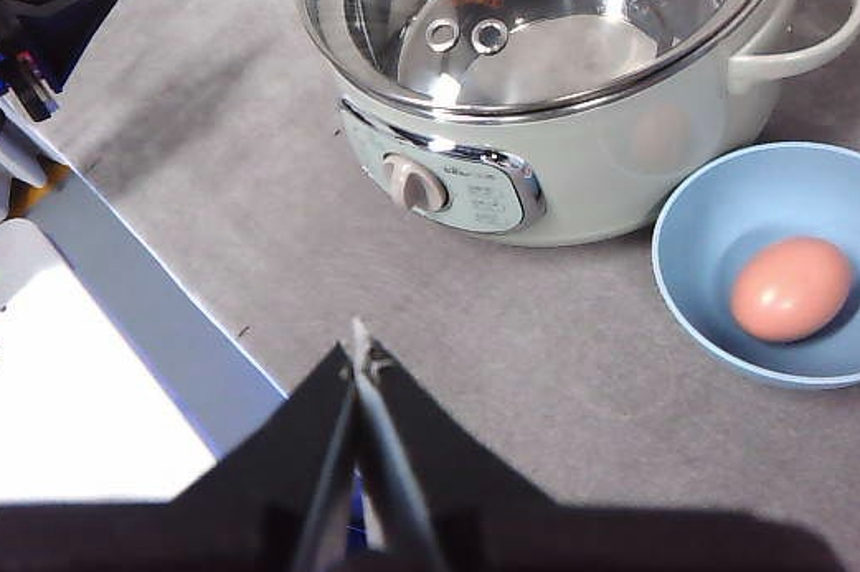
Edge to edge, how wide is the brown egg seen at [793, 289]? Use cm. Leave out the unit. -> 5.6
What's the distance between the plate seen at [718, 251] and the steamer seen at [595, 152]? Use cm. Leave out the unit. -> 10.3
